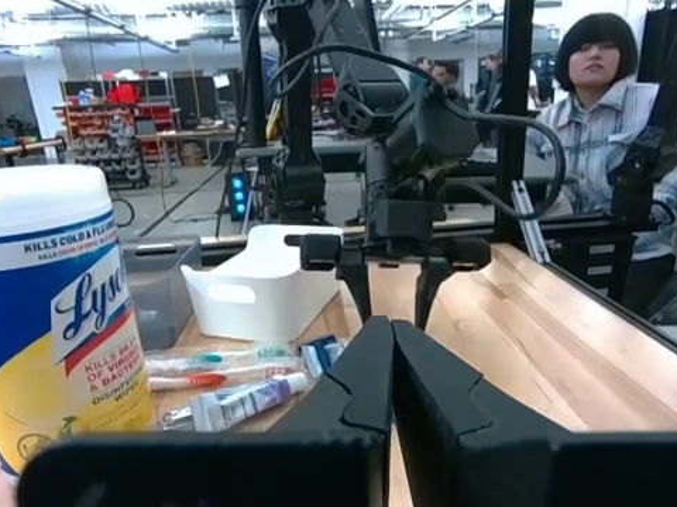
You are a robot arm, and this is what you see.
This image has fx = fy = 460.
What's the z-distance of the surface at x=515, y=320 from the camera, in cm? Round it. Don't use digits.
Answer: forty-six centimetres
which one is more distant the surface at x=26, y=426 or the surface at x=217, y=48
Answer: the surface at x=217, y=48
camera to the surface at x=298, y=172 longer than camera to the surface at x=270, y=310?
Answer: yes
Report the depth value at the surface at x=608, y=251. [cm] Round it. Don't use digits.
Answer: seventy-eight centimetres
Estimate depth: the surface at x=102, y=131. [cm] Round it. Don't use digits.
Answer: three hundred ninety-five centimetres
